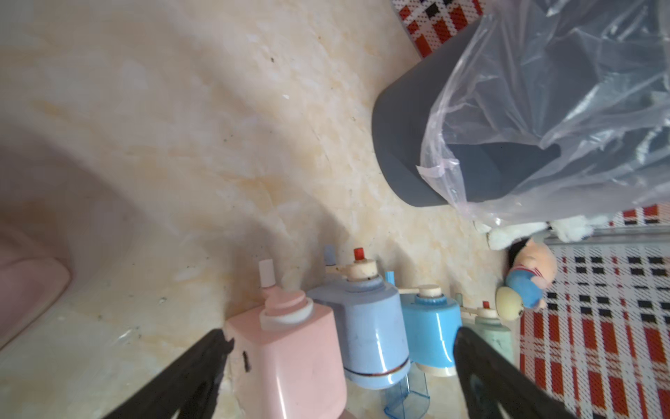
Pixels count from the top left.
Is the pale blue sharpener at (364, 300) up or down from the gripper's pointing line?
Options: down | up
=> down
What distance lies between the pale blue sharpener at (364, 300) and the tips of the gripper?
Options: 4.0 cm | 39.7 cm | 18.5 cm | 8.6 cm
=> 8.6 cm
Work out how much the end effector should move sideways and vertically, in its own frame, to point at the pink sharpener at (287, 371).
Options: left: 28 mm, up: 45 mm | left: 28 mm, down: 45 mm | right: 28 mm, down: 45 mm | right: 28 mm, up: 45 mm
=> left: 28 mm, down: 45 mm
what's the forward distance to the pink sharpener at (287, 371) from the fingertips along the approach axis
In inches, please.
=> 0.6 in
